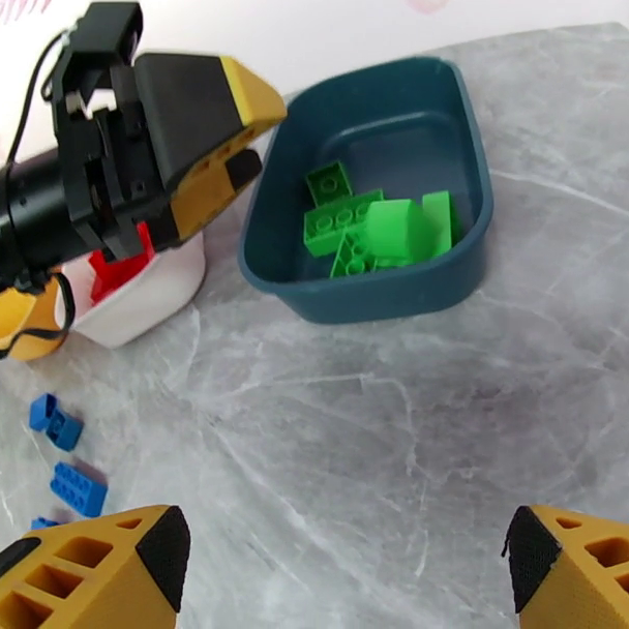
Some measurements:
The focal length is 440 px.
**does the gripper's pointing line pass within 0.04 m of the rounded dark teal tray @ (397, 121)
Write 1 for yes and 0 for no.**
0

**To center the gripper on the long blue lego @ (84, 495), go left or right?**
left

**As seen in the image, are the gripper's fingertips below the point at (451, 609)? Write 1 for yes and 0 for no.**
0

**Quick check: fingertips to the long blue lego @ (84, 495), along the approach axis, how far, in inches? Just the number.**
5.1

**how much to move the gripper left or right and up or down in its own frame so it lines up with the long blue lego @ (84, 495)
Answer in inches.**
8.5 to the left, 6.9 down

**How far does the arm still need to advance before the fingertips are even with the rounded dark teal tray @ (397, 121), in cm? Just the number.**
36.8

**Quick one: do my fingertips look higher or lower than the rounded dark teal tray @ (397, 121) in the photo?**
lower

